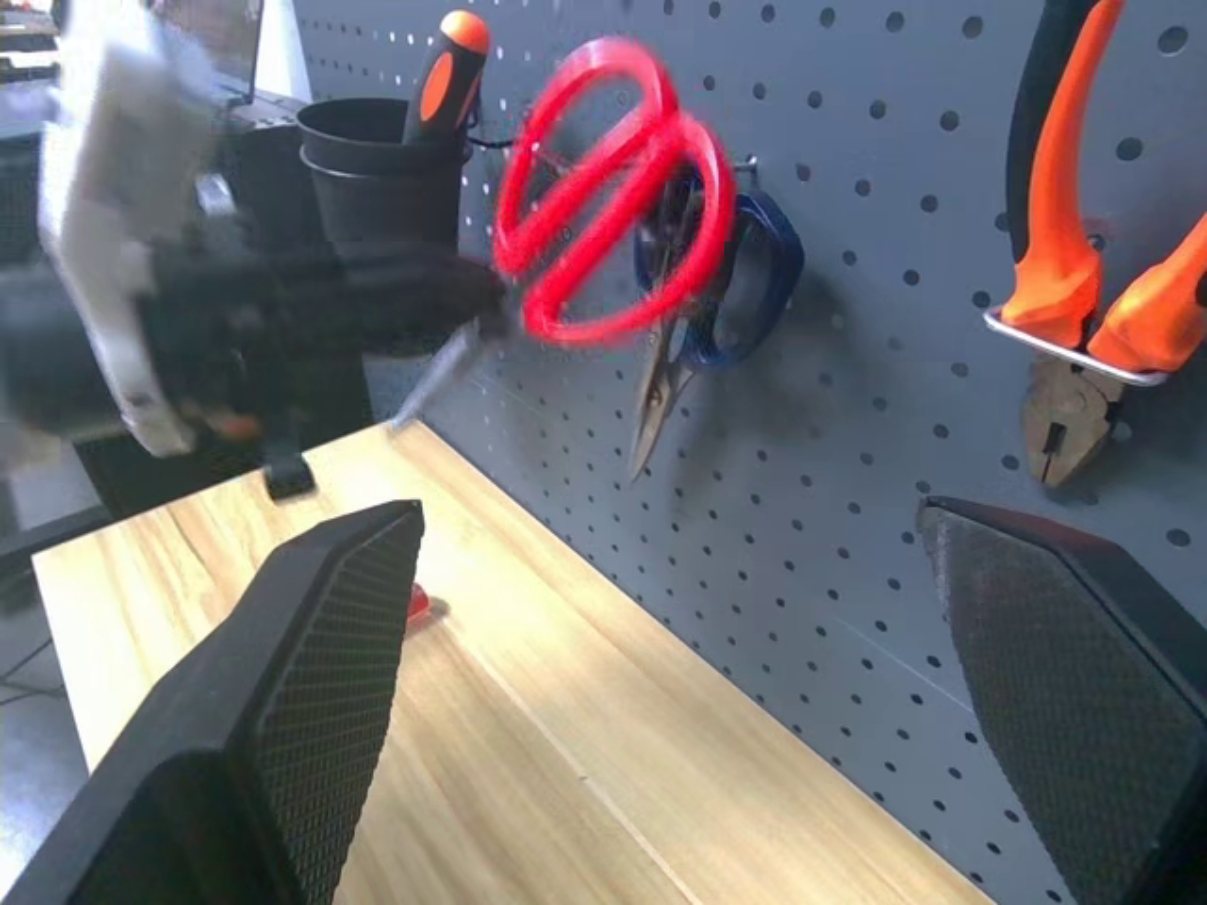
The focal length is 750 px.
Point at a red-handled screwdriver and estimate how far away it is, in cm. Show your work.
Pixel: (449, 76)
Edge pixels: (421, 71), (477, 91)
Apparent span = sqrt((477 - 421)^2 + (91 - 71)^2) = 59 px
Physical span: about 2.9 cm
Distance from the camera = focal length * physical span / apparent span = 750 * 2.9 / 59 = 36.9 cm
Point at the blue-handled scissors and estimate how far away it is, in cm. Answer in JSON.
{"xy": [706, 349], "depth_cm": 30.1}
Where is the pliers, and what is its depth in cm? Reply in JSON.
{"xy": [1155, 329], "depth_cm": 16.9}
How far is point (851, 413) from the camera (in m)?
0.284
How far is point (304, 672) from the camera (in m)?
0.067
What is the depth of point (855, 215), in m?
0.250
